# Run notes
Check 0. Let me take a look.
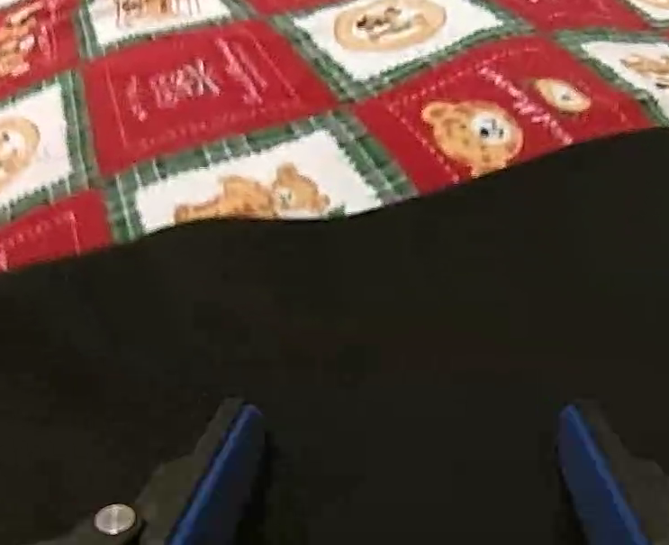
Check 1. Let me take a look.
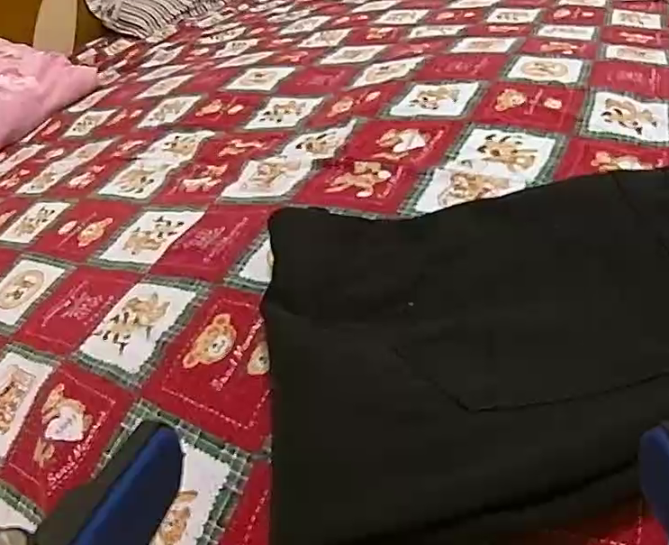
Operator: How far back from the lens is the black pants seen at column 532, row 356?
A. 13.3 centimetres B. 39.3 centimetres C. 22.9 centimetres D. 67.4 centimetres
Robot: C. 22.9 centimetres
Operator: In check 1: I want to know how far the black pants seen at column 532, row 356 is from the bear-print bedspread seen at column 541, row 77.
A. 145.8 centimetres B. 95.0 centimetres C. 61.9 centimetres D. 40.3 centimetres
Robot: D. 40.3 centimetres
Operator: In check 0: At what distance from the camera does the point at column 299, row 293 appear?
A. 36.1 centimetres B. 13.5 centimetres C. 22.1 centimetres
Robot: B. 13.5 centimetres
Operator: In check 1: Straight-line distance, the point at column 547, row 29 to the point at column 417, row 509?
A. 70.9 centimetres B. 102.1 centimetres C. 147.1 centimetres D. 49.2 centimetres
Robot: A. 70.9 centimetres
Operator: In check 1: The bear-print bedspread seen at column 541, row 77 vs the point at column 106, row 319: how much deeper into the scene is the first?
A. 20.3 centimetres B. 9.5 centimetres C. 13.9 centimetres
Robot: C. 13.9 centimetres
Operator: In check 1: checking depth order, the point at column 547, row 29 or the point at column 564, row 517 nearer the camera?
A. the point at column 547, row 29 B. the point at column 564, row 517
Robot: B. the point at column 564, row 517
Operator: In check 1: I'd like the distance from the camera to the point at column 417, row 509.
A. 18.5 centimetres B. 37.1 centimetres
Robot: A. 18.5 centimetres
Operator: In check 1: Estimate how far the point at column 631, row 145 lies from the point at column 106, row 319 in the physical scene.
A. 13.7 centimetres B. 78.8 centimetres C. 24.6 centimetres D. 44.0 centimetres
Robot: D. 44.0 centimetres
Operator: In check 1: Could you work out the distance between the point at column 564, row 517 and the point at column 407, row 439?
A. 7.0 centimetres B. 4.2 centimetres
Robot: A. 7.0 centimetres
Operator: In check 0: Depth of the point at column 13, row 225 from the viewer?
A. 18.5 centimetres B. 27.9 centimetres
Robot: A. 18.5 centimetres
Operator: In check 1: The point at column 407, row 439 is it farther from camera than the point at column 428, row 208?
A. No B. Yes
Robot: A. No
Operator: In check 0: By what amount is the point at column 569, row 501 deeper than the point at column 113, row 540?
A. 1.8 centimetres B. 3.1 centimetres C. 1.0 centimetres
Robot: B. 3.1 centimetres
